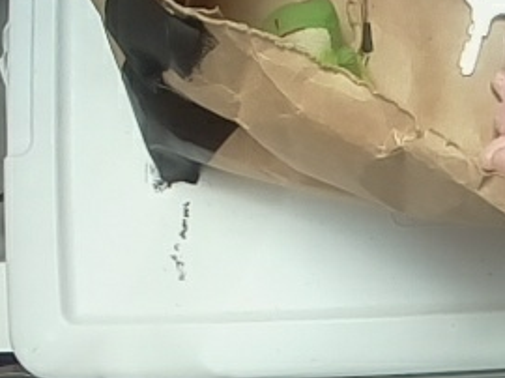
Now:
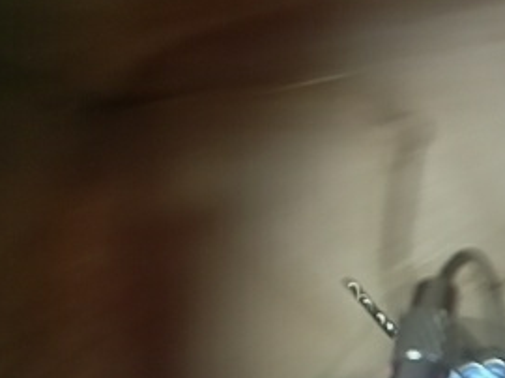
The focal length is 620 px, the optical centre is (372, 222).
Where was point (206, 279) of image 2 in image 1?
out of view
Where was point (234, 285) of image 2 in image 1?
out of view
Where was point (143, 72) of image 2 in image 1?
out of view
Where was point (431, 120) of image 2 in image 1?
out of view
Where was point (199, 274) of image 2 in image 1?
out of view
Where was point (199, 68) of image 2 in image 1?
out of view
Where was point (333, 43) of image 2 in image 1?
out of view
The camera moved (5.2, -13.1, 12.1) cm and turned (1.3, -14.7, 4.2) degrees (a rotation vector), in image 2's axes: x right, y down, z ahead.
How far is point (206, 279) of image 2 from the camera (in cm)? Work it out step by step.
Same point in image 1: out of view, so can't triangulate
Depth by eye ~ 18.0 cm
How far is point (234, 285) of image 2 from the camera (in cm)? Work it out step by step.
Same point in image 1: out of view, so can't triangulate
Depth by eye ~ 17.7 cm
